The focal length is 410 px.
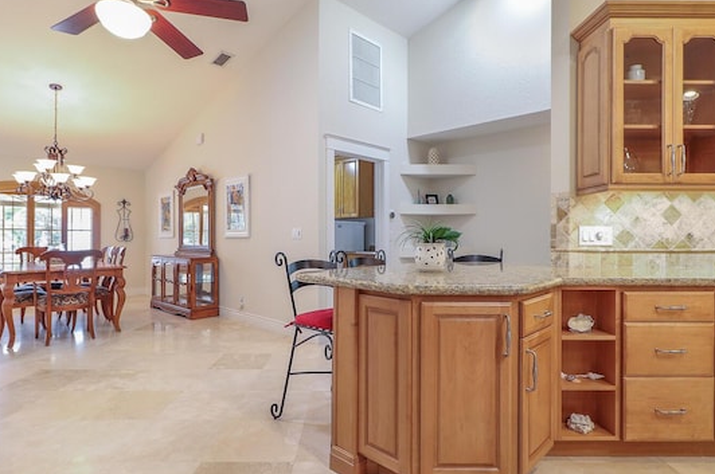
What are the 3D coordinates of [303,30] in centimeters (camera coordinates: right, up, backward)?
(-56, 212, -416)

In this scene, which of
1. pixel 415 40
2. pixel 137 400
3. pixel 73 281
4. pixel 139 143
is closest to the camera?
pixel 137 400

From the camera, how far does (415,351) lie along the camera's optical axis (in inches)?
61.9

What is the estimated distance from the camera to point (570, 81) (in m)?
2.58

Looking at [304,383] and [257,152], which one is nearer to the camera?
[304,383]

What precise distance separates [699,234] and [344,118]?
3059 millimetres

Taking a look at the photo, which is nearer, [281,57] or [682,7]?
[682,7]

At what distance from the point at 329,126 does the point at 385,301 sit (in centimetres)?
284

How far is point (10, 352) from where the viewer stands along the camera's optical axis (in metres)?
3.61

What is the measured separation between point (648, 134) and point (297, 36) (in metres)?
3.30

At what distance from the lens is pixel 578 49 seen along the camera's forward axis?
259 cm

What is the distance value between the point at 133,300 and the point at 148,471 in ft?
18.0

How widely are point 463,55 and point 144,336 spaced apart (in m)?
4.65

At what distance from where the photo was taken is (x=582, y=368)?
2.12 m

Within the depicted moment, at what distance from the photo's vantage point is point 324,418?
2384 mm

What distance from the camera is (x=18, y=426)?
7.27 ft

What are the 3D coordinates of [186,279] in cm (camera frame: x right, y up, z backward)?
(-222, -56, -523)

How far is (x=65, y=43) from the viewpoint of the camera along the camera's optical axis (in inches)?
155

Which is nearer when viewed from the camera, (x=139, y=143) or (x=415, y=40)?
(x=415, y=40)

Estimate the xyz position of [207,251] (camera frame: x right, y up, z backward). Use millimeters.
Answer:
(-2013, -197, -5421)

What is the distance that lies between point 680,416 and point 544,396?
70 centimetres

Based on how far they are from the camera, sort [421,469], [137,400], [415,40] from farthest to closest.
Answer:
[415,40] > [137,400] > [421,469]

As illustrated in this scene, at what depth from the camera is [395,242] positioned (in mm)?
4913
